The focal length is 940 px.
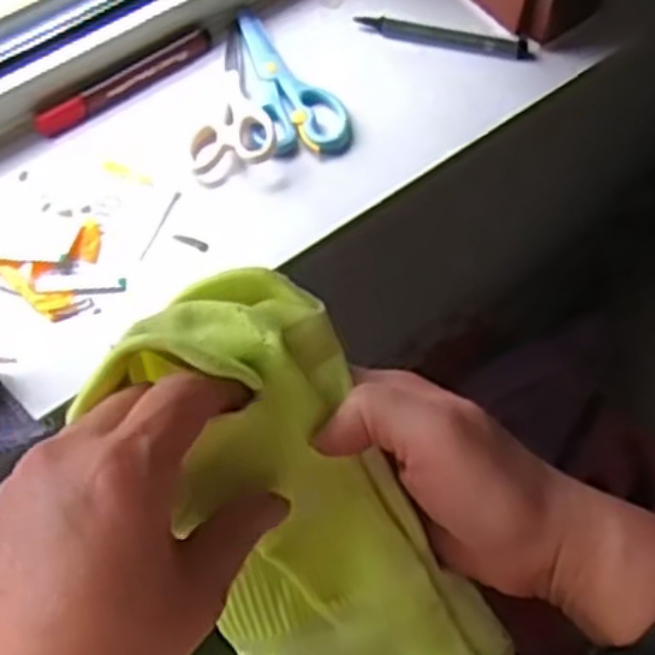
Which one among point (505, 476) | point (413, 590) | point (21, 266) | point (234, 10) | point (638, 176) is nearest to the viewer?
point (505, 476)

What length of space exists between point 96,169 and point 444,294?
0.437m

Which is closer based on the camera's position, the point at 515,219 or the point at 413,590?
the point at 413,590

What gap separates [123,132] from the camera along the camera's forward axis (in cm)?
59.4

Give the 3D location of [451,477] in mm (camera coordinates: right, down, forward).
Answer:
(44, 53, 331)

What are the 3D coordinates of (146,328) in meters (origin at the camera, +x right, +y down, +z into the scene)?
(-0.069, 0.001, 0.359)

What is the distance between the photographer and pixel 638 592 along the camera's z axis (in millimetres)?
326

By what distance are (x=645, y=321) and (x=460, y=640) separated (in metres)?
0.685

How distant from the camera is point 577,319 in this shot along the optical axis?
98.7 cm

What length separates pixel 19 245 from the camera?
549 millimetres

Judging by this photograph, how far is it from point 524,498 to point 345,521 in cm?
7.5

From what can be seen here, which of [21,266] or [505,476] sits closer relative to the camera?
[505,476]

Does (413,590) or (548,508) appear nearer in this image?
(548,508)

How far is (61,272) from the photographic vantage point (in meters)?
0.539

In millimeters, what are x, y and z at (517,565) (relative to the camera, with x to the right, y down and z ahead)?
(70, 87, 342)

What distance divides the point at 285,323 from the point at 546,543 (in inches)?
5.02

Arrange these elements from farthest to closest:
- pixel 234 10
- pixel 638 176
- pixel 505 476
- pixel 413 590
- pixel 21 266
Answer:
pixel 638 176 → pixel 234 10 → pixel 21 266 → pixel 413 590 → pixel 505 476

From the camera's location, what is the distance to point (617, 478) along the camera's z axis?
4.267 feet

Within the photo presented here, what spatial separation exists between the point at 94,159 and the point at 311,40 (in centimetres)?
16.7

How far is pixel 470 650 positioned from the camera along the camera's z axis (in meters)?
0.373

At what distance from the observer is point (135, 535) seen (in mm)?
280

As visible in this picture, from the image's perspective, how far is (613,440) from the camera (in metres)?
1.294

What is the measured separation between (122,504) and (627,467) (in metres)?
1.128
